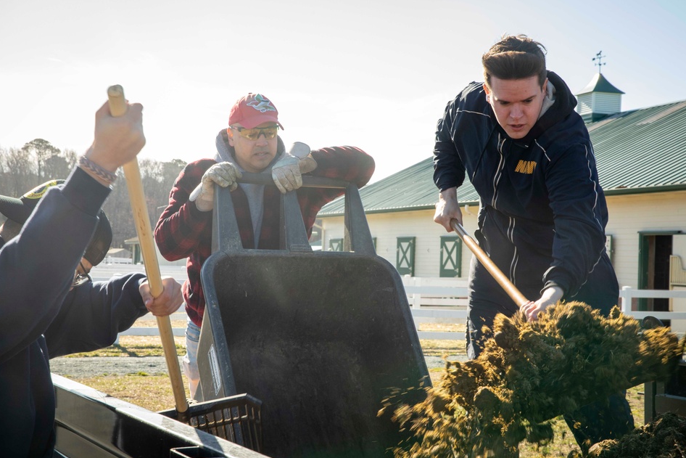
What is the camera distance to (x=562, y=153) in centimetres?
271

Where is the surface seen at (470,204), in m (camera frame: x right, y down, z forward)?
(3.13, -0.60, 16.15)

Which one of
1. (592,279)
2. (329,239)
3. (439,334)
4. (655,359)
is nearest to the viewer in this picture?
(655,359)

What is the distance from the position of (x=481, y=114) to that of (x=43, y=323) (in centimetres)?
218

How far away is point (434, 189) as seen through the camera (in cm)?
1982

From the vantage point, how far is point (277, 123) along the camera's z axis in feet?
10.6

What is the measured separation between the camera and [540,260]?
2.95 m

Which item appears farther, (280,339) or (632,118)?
(632,118)

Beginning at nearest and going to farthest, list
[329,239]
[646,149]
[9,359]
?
[9,359]
[646,149]
[329,239]

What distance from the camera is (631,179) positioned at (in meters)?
13.8

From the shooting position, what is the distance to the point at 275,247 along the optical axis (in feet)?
10.8

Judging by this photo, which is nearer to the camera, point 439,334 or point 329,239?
point 439,334

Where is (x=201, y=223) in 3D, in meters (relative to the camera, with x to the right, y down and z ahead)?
(-0.67, -0.03, 3.13)

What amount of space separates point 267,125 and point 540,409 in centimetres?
188

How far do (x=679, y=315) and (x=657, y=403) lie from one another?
10.2m

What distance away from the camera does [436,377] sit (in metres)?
6.90

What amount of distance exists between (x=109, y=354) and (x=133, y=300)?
738cm

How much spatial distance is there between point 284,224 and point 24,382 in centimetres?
154

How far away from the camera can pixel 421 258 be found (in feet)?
63.8

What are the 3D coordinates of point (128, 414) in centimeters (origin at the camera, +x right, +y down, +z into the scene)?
(-55, 47, 169)

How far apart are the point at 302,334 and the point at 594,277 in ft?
4.47

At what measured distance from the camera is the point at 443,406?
6.75 ft
